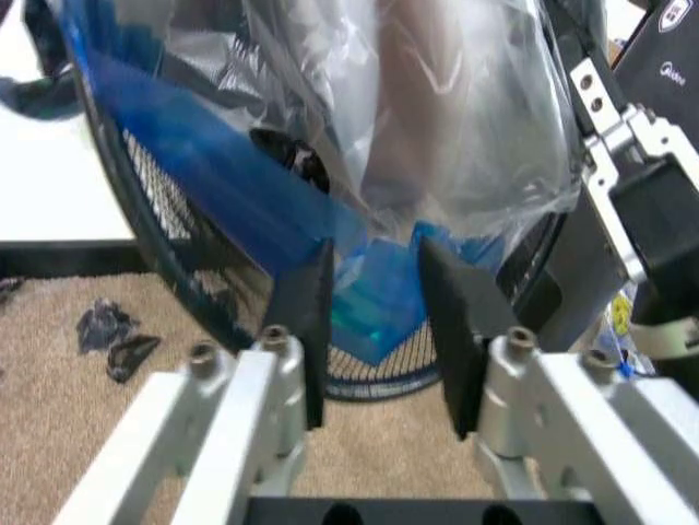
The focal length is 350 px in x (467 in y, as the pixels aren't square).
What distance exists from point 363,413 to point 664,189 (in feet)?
1.60

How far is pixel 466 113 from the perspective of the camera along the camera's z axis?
15.5cm

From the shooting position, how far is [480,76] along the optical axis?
0.15 m

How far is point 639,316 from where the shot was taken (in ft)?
0.57

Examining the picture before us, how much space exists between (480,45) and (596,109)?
0.237 feet

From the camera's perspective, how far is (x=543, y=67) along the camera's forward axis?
157mm

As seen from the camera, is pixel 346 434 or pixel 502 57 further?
pixel 346 434

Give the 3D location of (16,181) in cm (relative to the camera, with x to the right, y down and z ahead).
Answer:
(-39.1, -7.3, 41.3)

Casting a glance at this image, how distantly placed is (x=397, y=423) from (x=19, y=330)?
0.54 meters

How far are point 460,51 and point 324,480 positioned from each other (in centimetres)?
45.8

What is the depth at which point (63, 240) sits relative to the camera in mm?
474

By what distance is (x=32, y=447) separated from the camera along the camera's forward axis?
385 millimetres

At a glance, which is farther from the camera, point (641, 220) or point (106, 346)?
point (106, 346)

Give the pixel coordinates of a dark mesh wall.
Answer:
(163, 196)

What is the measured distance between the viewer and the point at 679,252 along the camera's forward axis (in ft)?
0.48

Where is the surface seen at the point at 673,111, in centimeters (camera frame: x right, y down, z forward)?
(51.0, -18.0, 55.5)

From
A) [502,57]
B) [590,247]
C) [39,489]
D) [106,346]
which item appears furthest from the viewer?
[590,247]

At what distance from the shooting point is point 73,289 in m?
0.49
